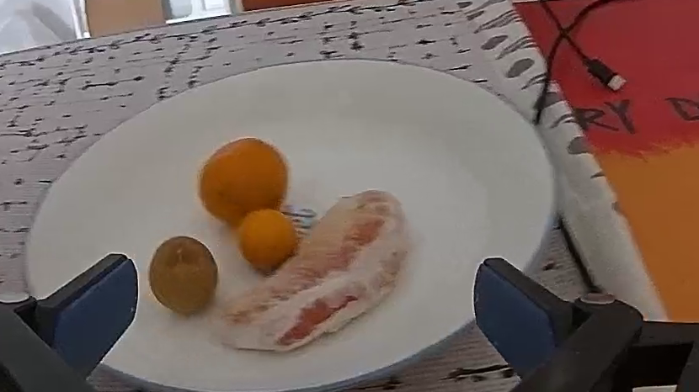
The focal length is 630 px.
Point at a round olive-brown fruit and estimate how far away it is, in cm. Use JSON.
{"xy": [183, 274], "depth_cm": 21.3}
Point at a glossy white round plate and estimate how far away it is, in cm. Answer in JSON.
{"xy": [454, 131], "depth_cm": 27.0}
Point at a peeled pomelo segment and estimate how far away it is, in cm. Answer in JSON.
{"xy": [326, 272], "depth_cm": 20.9}
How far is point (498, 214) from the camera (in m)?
0.221
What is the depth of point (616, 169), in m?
0.275
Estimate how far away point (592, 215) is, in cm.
23.0
